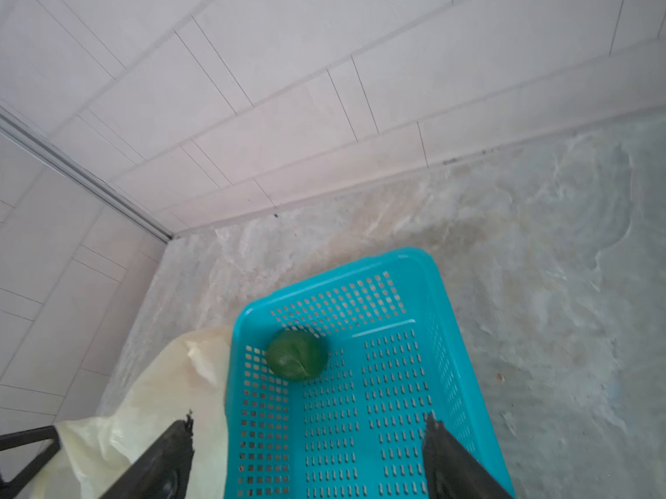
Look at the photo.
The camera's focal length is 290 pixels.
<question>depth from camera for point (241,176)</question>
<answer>~0.587 m</answer>
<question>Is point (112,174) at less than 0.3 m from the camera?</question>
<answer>no</answer>
